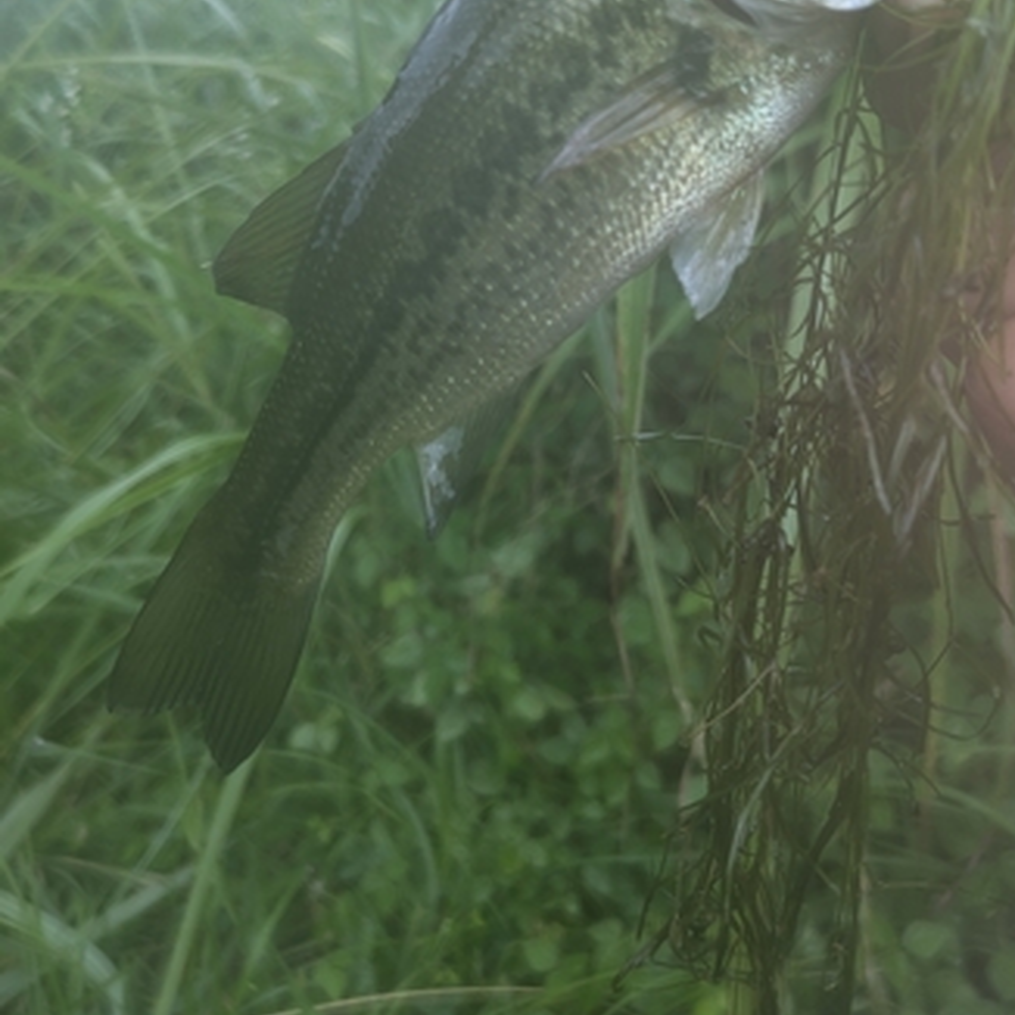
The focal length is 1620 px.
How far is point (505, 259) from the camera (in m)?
0.241
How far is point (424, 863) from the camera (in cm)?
36.7
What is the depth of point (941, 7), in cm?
22.0
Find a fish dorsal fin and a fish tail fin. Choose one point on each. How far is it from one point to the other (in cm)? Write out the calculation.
Fish dorsal fin: at (275, 238), depth ≈ 26.3 cm
Fish tail fin: at (216, 636), depth ≈ 28.7 cm
Gap across the image ≈ 7.0 cm
Depth gap = 28.7 − 26.3 = 2.4 cm
Distance = √(gap across the image² + depth gap²) = √(7.0² + 2.4²) = 7.4 cm
